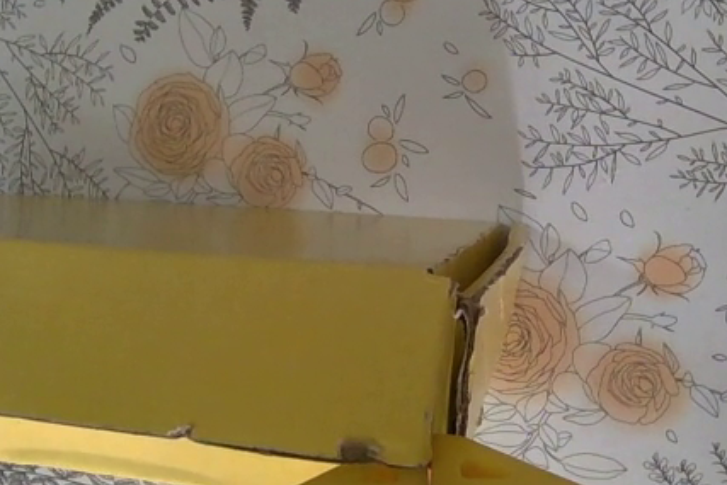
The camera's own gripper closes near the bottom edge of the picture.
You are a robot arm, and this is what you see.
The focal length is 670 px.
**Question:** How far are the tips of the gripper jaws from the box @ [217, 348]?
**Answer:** About 3.4cm.

